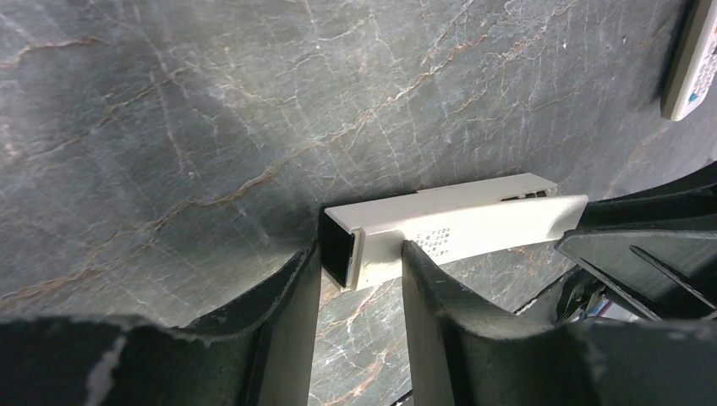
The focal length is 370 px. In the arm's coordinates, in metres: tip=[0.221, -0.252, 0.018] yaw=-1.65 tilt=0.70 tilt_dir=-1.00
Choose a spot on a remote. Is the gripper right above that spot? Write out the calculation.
Remote: pixel (693, 69)
Spot straight below the gripper: (359, 249)
Error right in the image ≈ 0.303 m
Error up in the image ≈ 0.047 m
Image right, in the arm's axes = (cos(yaw), sin(yaw)) = (cos(-1.65), sin(-1.65)) = (-0.079, -0.997)
Image up, in the arm's axes = (-sin(yaw), cos(yaw)) = (0.997, -0.079)
Move = error right × image right + error up × image up = 0.303 × (-0.079, -0.997) + 0.047 × (0.997, -0.079) = (0.023, -0.306) m
Goal = tip + move = (0.221, -0.252) + (0.023, -0.306) = (0.244, -0.558) m
Distance to move = √(0.023² + (-0.306)²) = 0.307 m
Lined up (within 0.02 m)? 0.307 ≥ 0.02, so no
